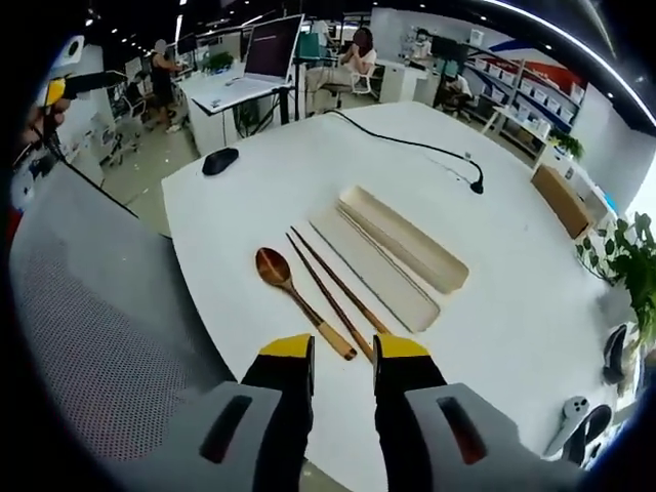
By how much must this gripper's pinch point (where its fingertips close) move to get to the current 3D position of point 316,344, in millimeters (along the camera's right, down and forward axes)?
(-38, 68, 101)

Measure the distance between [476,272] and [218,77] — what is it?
112.86 inches

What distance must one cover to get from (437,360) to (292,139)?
571 mm

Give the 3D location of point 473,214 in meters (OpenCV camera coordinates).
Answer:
(0.283, -0.051, 0.397)

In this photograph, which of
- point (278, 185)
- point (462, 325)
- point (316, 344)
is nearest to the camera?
point (316, 344)

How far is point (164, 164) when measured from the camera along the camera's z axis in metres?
1.858

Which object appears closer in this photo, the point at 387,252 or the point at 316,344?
the point at 316,344

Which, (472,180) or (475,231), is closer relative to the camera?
(475,231)

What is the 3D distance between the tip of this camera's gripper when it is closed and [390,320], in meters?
0.145

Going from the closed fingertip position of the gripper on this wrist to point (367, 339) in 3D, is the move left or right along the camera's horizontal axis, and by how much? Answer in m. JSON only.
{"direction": "right", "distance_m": 0.022}

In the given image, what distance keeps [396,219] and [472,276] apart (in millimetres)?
160

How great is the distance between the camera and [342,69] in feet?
6.213

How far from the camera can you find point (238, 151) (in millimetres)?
456

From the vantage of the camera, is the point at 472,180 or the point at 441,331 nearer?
the point at 441,331

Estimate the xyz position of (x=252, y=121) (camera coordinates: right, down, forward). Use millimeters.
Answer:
(-1052, -1420, 2195)

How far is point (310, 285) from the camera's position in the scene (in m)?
0.277

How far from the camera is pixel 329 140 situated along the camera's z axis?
531mm

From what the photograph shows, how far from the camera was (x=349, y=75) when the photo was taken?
1951mm

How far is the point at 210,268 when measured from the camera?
276 millimetres

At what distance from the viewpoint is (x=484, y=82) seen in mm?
3325

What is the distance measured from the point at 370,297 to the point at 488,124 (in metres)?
3.420

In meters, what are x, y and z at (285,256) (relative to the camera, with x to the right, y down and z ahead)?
(-0.077, 0.026, 0.302)

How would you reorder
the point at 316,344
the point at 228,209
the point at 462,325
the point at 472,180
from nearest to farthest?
the point at 316,344 < the point at 462,325 < the point at 228,209 < the point at 472,180

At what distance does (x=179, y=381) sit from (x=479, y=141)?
1120mm

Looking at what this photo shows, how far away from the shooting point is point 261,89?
0.504 metres

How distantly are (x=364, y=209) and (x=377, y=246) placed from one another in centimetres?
7.4

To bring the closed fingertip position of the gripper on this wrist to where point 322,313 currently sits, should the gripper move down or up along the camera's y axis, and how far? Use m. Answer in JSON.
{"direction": "down", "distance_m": 0.036}
